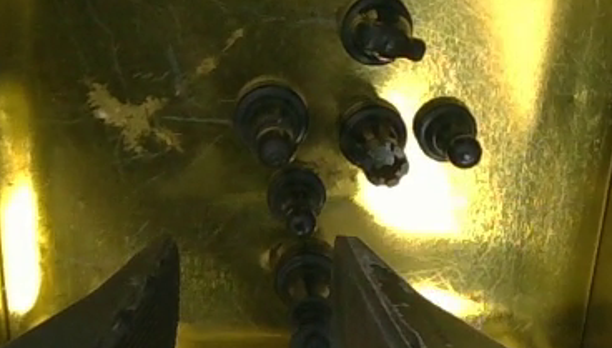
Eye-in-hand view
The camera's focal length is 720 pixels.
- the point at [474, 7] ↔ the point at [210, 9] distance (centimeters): 6.7
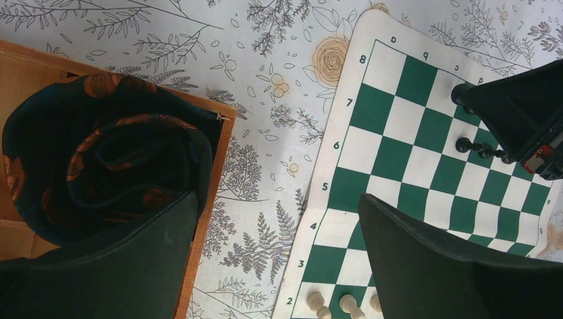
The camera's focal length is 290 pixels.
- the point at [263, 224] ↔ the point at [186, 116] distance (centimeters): 12.3
